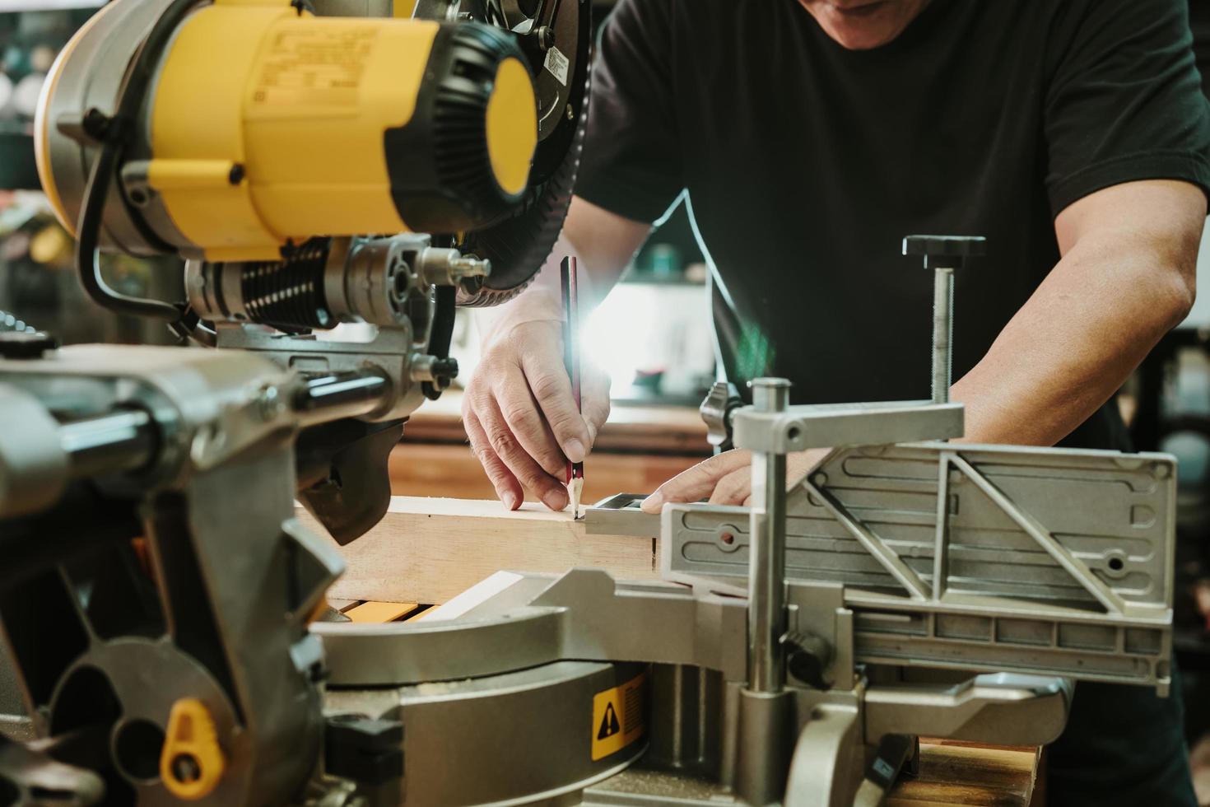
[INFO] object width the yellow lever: 2.7 centimeters.
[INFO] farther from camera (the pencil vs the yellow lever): The pencil.
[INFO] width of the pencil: 0.8 centimeters.
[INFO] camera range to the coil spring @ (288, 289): 93.3 centimeters.
